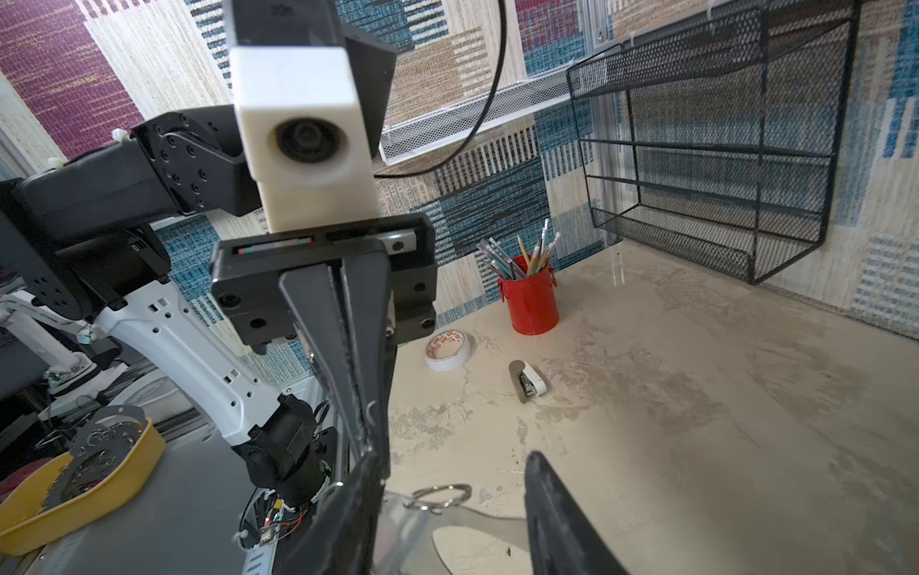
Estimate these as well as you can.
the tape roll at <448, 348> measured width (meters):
0.09
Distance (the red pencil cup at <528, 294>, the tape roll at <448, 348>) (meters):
0.18
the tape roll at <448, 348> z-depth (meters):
0.62
